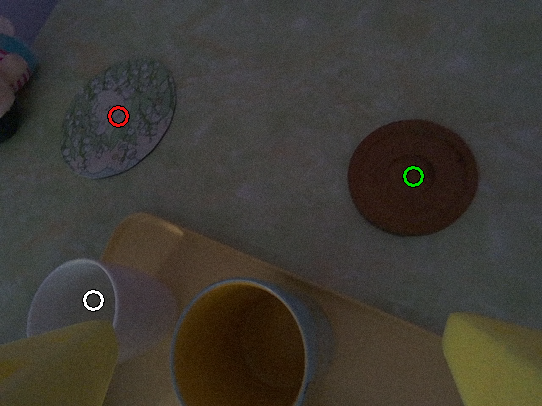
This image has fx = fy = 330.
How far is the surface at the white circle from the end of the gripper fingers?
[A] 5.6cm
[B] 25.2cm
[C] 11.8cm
B
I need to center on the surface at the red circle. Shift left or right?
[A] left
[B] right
A
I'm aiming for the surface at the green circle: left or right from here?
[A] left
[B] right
B
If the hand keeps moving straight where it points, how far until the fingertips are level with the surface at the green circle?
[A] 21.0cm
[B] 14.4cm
A
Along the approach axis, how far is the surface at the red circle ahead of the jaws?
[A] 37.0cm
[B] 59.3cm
A
